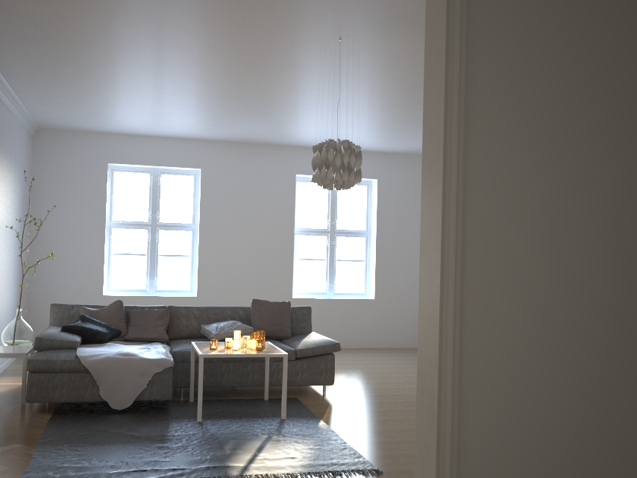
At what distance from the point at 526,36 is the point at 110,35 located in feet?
11.4

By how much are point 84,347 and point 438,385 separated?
164 inches

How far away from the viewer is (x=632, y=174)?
2.10 meters

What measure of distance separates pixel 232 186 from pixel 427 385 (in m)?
7.19

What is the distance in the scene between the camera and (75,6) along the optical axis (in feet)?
13.5

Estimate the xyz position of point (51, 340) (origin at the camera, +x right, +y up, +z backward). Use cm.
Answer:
(-215, -82, -525)

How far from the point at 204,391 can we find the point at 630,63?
4788mm

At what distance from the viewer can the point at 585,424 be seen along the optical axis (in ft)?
6.69

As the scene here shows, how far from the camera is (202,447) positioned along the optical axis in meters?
4.22

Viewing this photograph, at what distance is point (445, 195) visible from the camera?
6.34 feet

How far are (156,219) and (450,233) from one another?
7374 millimetres

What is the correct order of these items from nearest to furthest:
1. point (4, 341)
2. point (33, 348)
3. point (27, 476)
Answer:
point (27, 476) < point (33, 348) < point (4, 341)

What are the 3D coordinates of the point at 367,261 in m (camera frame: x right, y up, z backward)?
(0.71, -0.33, -9.66)

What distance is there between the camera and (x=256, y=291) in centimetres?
897

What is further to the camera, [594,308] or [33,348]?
[33,348]

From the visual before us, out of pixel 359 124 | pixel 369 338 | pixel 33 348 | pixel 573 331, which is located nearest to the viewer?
pixel 573 331

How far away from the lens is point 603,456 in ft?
6.73

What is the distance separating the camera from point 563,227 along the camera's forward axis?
2.03 m

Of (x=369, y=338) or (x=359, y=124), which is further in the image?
(x=369, y=338)

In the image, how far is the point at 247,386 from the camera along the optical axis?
228 inches

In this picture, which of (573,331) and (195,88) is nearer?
(573,331)

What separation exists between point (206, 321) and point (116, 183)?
3.17 metres

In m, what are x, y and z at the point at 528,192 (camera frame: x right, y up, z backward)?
(0.63, 0.14, -2.00)
